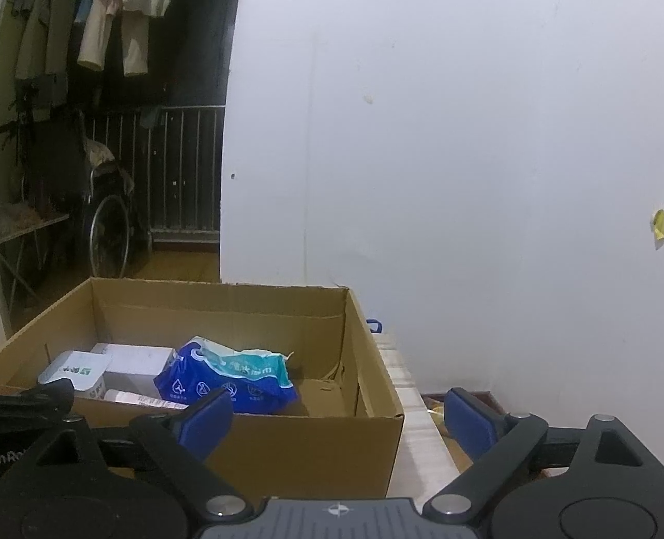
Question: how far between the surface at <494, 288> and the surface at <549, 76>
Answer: 57.1 cm

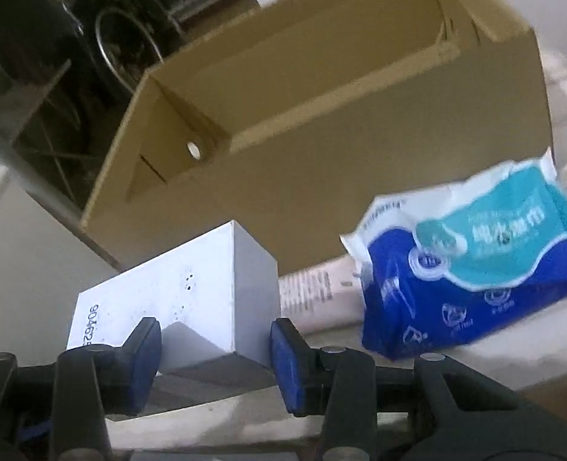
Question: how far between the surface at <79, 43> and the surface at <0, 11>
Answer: 34.9 cm

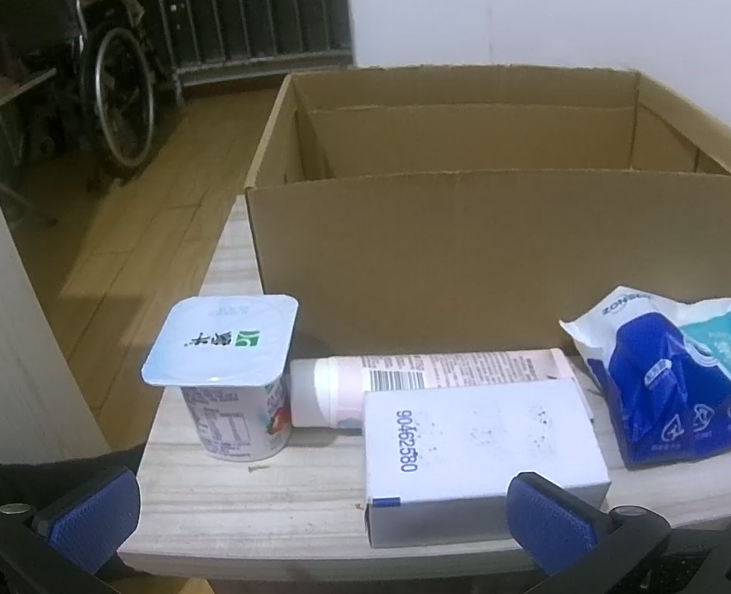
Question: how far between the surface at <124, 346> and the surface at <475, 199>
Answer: 98.1 cm

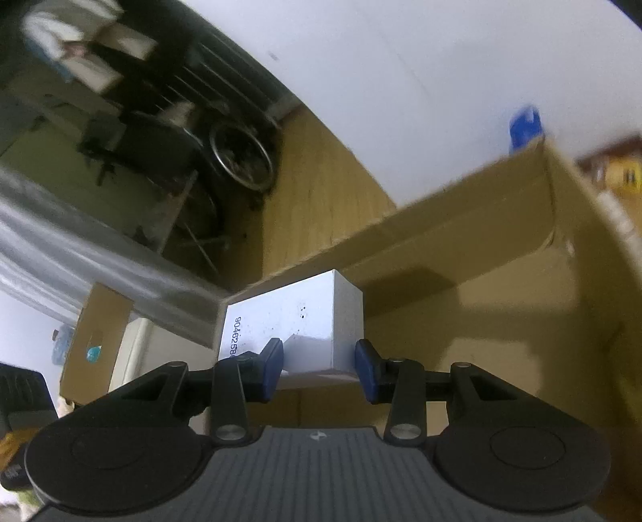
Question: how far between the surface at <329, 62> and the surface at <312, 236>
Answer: 79.5 cm

